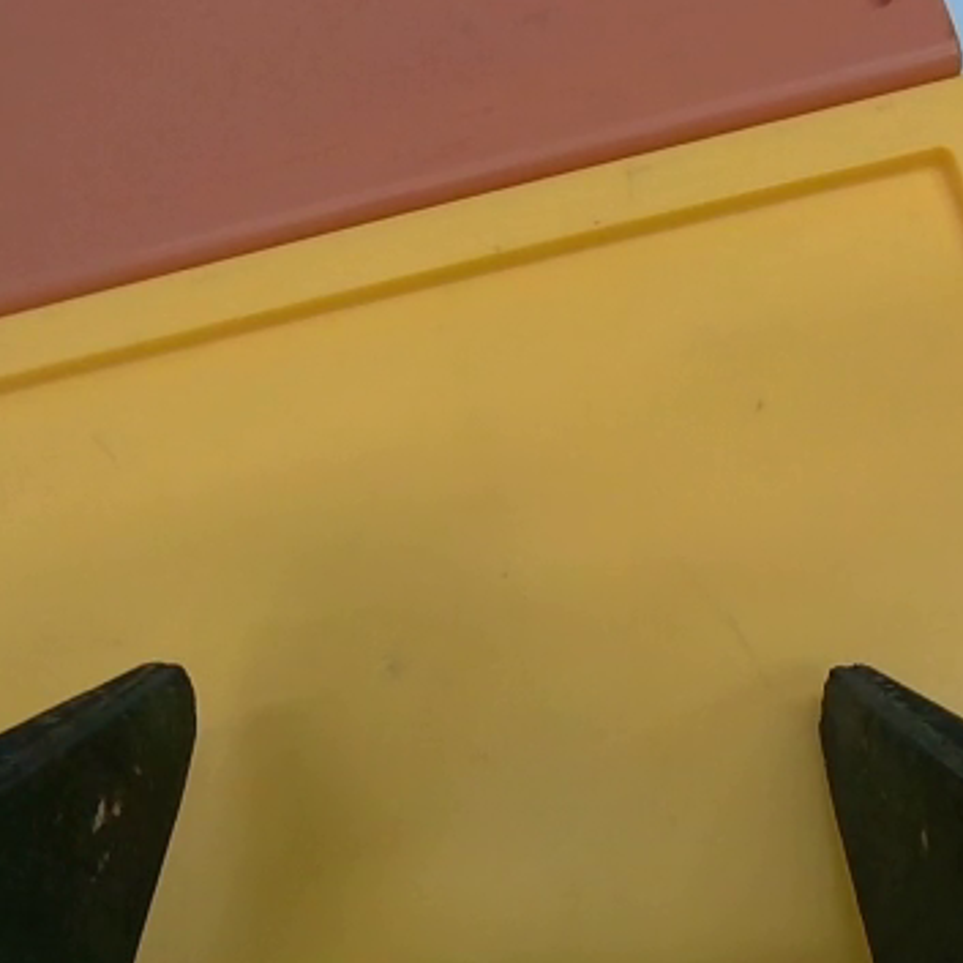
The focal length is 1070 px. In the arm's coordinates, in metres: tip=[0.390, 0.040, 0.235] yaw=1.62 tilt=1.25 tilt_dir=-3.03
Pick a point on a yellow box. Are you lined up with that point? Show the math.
Yellow box: pixel (506, 503)
Spot straight below the gripper: (524, 711)
Error right in the picture ~ -0.002 m
Error up in the picture ~ 0.034 m
Picture right, in the arm's axes = (cos(yaw), sin(yaw)) = (cos(1.62), sin(1.62)) = (-0.049, 0.999)
Picture up, in the arm's axes = (-sin(yaw), cos(yaw)) = (-0.999, -0.049)
Move = error right * picture right + error up * picture up = -0.002 * (-0.049, 0.999) + 0.034 * (-0.999, -0.049) = (-0.034, -0.004) m
Target = tip + move = (0.390, 0.040) + (-0.034, -0.004) = (0.356, 0.036) m
Length of the move = sqrt((-0.034)**2 + (-0.004)**2) = 0.034 m
Lined up (within 0.02 m)? 0.034 >= 0.02, so no
